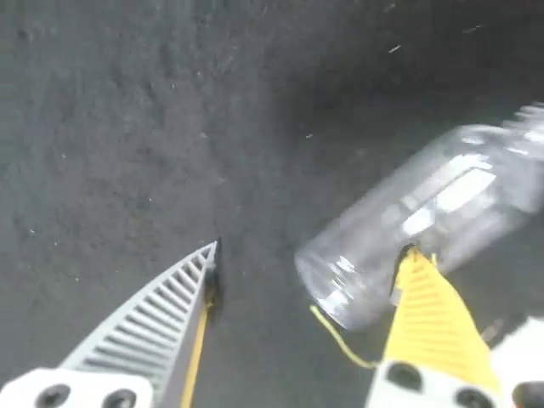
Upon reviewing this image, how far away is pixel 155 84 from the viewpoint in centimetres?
15.8

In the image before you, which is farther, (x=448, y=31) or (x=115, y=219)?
(x=115, y=219)

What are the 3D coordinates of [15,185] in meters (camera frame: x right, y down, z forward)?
(-0.116, -0.006, 0.182)

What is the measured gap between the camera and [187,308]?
100 mm

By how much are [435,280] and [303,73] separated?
0.294 ft

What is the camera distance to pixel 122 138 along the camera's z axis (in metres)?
0.17

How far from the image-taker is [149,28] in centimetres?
15.0

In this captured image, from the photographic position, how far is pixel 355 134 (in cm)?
16.1

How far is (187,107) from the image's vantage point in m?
0.16

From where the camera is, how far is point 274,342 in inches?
8.19

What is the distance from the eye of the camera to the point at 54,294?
0.676ft

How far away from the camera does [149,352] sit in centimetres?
8.6

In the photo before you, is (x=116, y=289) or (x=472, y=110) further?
(x=116, y=289)

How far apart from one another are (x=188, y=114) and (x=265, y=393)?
162 millimetres

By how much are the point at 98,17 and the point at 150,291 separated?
0.11 m

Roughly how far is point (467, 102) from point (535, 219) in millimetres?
65

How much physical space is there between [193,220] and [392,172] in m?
0.09

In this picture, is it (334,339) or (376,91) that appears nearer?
(376,91)

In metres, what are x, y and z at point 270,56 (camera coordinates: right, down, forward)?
(0.003, -0.055, 0.150)

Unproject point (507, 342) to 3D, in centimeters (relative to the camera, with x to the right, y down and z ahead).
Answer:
(12.6, 7.4, 19.8)

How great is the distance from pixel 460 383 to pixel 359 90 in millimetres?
112
